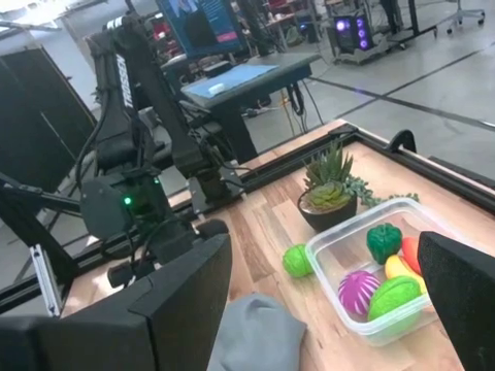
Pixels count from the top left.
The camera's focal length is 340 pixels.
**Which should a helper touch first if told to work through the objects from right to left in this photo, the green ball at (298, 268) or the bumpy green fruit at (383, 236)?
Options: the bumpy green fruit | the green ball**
the bumpy green fruit

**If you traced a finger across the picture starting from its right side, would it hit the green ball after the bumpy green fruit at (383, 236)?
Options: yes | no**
yes

